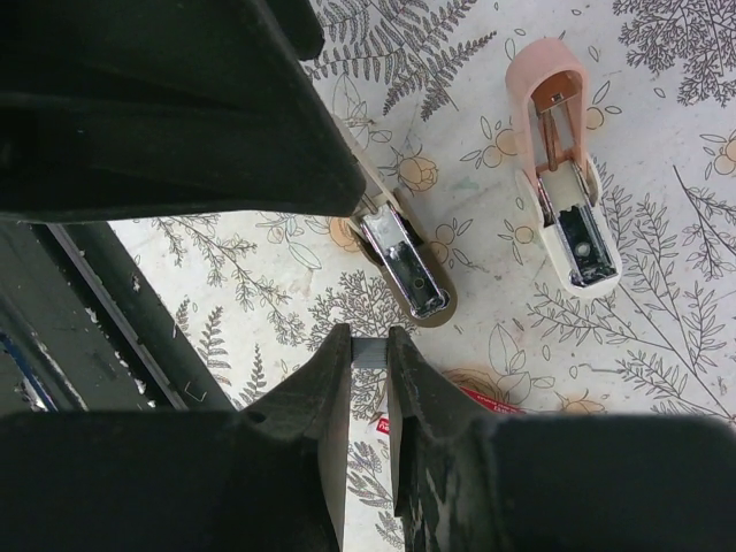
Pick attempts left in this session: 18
Q: I need the depth offset of pixel [236, 144] relative to pixel [676, 422], please. I need it in millimetres. Leave out the unit.
A: 59
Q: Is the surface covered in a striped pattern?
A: No, the surface has a printed pattern of plants, not stripes.
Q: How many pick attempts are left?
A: There are 18 pick attempts left.
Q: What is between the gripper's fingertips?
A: A small grey block-like piece
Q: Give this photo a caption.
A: Two open staplers on a botanical print
